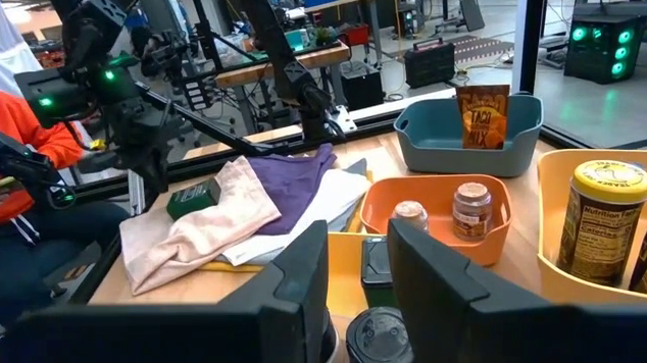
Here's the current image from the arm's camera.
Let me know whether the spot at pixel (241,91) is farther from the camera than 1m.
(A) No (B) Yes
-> B
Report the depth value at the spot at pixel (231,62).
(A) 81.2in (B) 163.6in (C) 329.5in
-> A
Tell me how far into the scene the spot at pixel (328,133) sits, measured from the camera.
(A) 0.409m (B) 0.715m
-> B
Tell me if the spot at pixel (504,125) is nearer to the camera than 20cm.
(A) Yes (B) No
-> B
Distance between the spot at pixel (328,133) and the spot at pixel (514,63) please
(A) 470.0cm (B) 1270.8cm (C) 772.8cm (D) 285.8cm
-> D
